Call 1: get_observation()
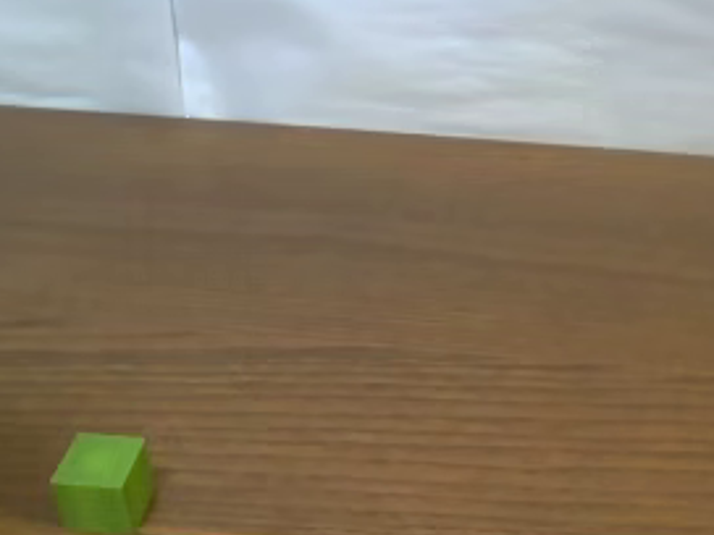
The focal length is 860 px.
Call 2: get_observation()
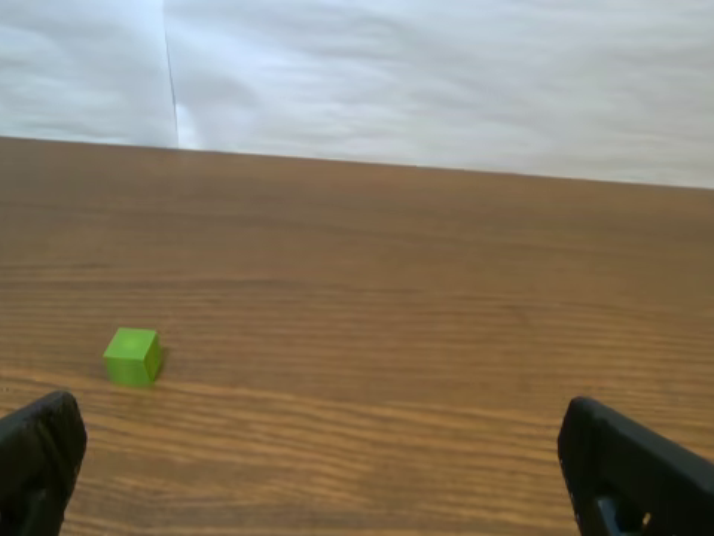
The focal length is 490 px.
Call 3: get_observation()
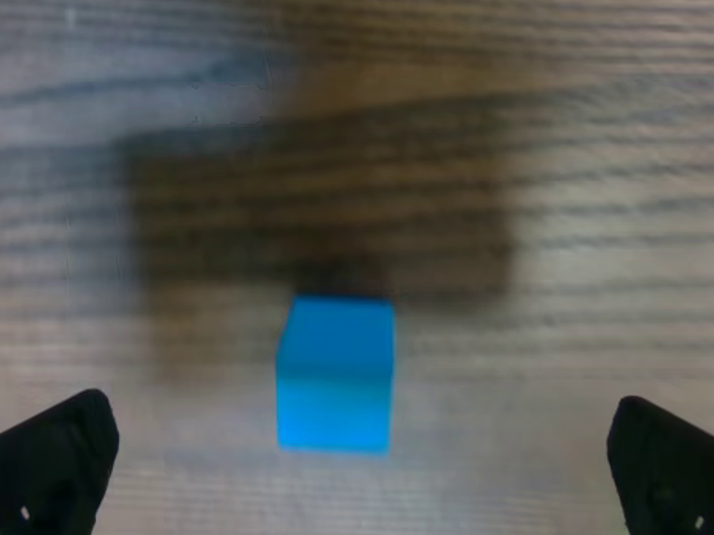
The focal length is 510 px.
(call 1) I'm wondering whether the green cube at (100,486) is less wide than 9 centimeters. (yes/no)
Yes.
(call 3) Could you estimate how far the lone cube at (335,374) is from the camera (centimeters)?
10.8 centimeters.
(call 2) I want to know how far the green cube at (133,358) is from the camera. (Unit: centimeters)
Maybe 31.0 centimeters.
